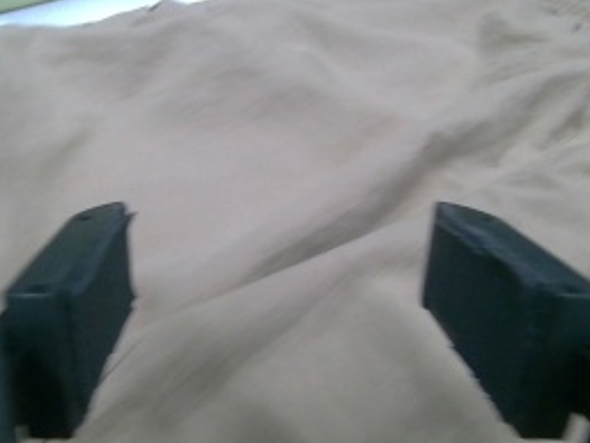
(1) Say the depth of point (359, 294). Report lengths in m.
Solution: 0.166
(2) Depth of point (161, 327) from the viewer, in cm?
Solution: 14.8
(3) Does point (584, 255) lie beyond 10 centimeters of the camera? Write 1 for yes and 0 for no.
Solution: 1
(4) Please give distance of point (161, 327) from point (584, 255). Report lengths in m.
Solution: 0.152
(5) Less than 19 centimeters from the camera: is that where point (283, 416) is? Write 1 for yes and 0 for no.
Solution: 1
